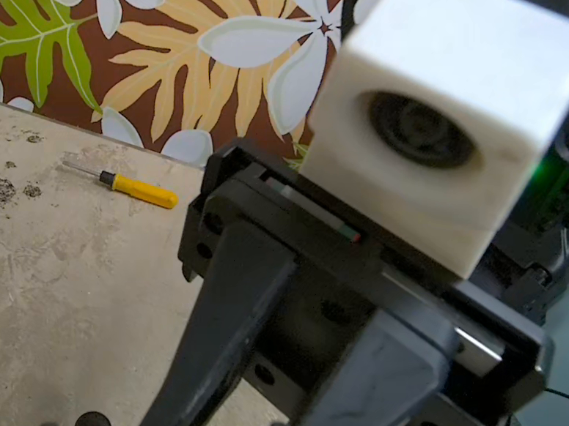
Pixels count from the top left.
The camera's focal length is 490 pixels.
Can you tell how far the spot at pixel (304, 343) is from the camera? Reply in plain English.
The spot at pixel (304, 343) has a depth from the camera of 6.3 in.
Can you tell if the spot at pixel (479, 113) is closer to the camera than the spot at pixel (156, 416)? True or false?
true
How much distance separates the camera from the spot at pixel (55, 58)? Reply in plain English.
The camera sees the spot at pixel (55, 58) at a depth of 23.9 in.
how far the spot at pixel (304, 343) from the spot at pixel (230, 364)
Reply in plain English.
Straight-line distance, the spot at pixel (304, 343) to the spot at pixel (230, 364): 1.5 in.
Estimate how far from the lens the spot at pixel (518, 42) is. Reply in plain English.
The spot at pixel (518, 42) appears at a camera distance of 3.1 in.
Depth comparison between the spot at pixel (230, 364) and the spot at pixel (40, 307): which is farther? Reply in plain English.
In this photo, of the spot at pixel (230, 364) and the spot at pixel (40, 307), the more distant one is the spot at pixel (40, 307).
